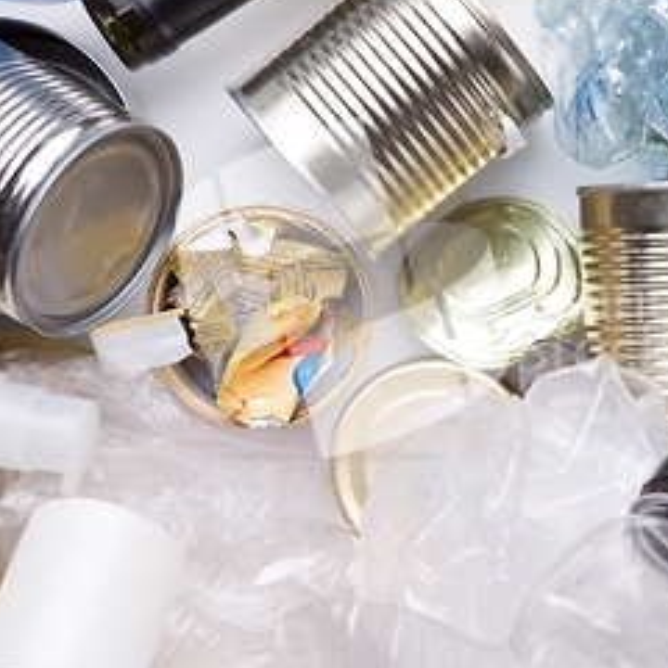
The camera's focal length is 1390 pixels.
**Camera distance of the aluminum tin can at (393, 96)?**
about 46.2 centimetres

**Looking at the aluminum tin can at (393, 96), how wide is it?**
about 7.3 centimetres

**Distance of the crushed plastic bottle at (663, 57) from the lens?**
about 48.6 centimetres

